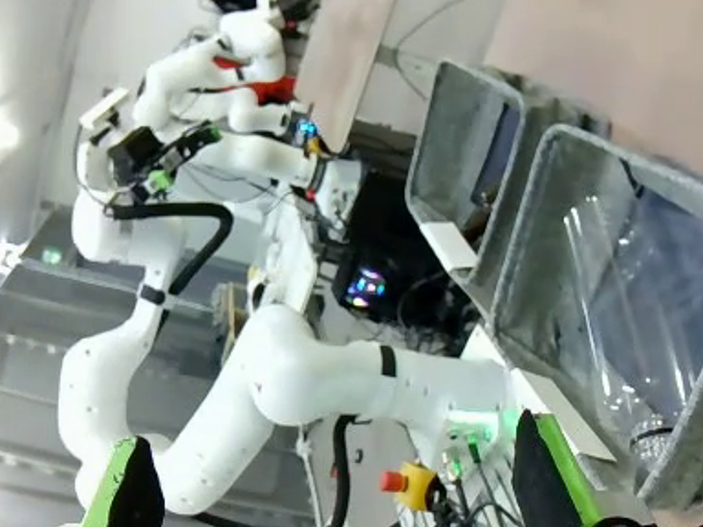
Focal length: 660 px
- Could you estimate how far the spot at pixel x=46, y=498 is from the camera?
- ~9.7 ft.
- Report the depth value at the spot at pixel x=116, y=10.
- ~16.4 ft.
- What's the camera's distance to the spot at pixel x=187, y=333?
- ~16.3 ft.
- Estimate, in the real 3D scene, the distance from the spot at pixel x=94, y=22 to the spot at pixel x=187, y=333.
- ~8.7 ft.
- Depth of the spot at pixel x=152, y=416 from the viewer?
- ~13.2 ft.
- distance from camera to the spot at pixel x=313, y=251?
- ~7.0 ft.
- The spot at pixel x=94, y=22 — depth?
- ~16.3 ft.
